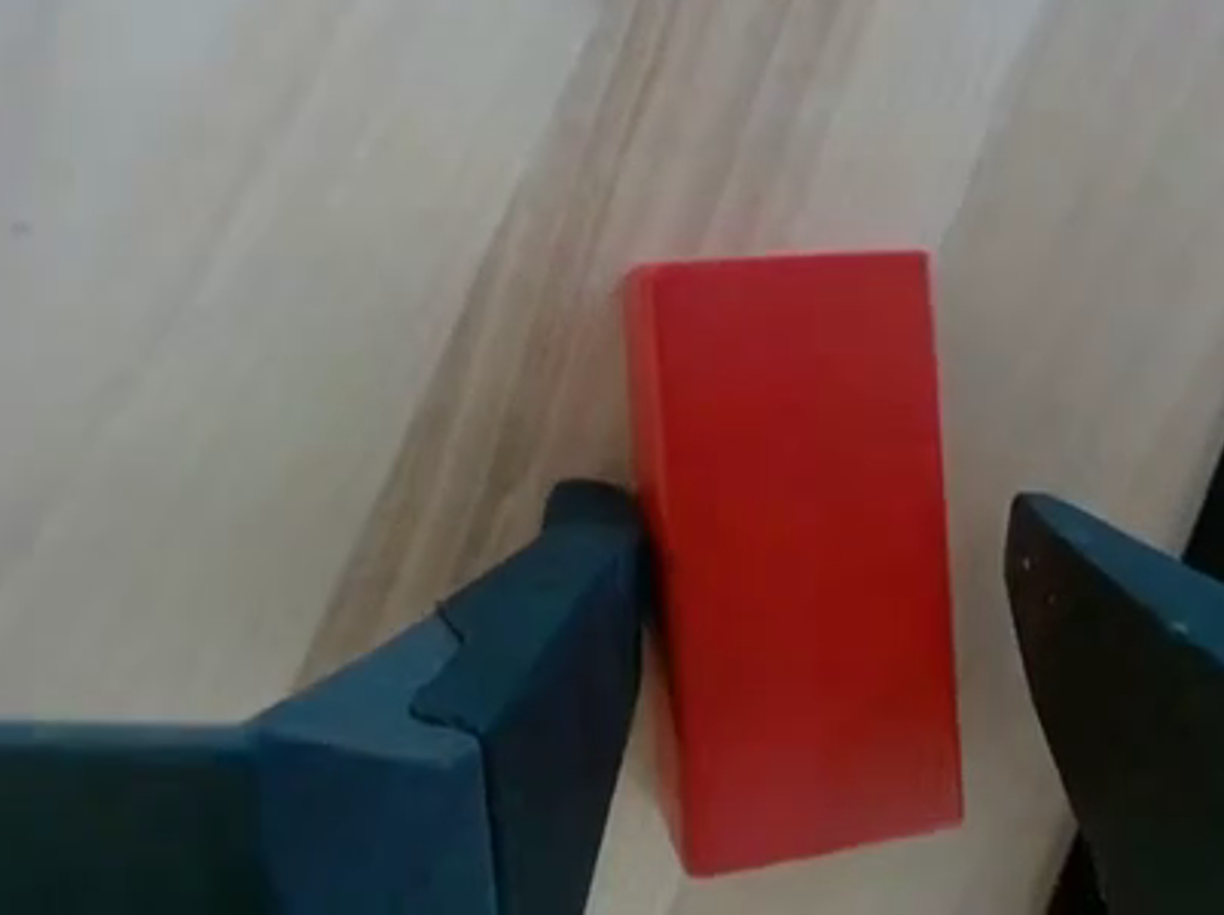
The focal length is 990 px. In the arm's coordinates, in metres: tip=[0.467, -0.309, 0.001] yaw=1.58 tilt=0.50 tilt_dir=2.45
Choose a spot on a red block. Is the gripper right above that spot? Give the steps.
Red block: pixel (795, 550)
Going straight down, the gripper lands at: (818, 550)
Gap right in the picture ≈ -0.011 m
Gap up in the picture ≈ 0.003 m
Picture right, in the arm's axes = (cos(yaw), sin(yaw)) = (cos(1.58), sin(1.58)) = (-0.009, 1.000)
Picture up, in the arm's axes = (-sin(yaw), cos(yaw)) = (-1.000, -0.009)
Move = gap right * picture right + gap up * picture up = -0.011 * (-0.009, 1.000) + 0.003 * (-1.000, -0.009) = (-0.003, -0.011) m
New position = tip + move = (0.467, -0.309) + (-0.003, -0.011) = (0.464, -0.320) m
Length of the move = sqrt((-0.003)^2 + (-0.011)^2) = 0.011 m
Lined up (within 0.02 m)? 0.011 < 0.02, so yes
